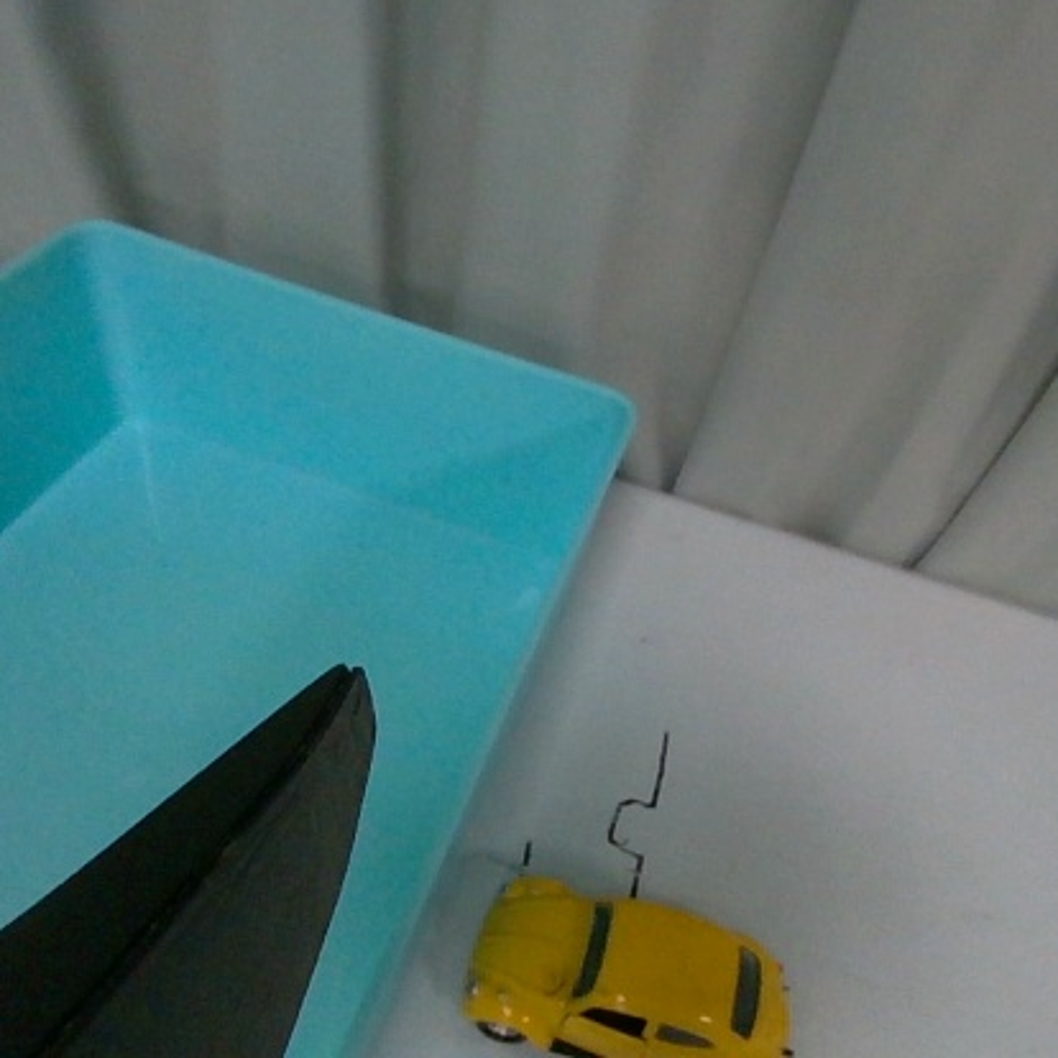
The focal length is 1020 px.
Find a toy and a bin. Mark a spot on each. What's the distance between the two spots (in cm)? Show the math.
Toy: pixel (632, 985), depth ≈ 30.8 cm
Bin: pixel (374, 330), depth ≈ 40.2 cm
Gap in the image plane ≈ 23.5 cm
Depth gap = 40.2 - 30.8 = 9.4 cm
Total distance = sqrt(gap in the image plane^2 + depth gap^2) = sqrt(23.5^2 + 9.4^2) = 25.3 cm
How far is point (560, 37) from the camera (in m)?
0.344
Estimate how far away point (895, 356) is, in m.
0.412
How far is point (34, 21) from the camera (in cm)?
38.5
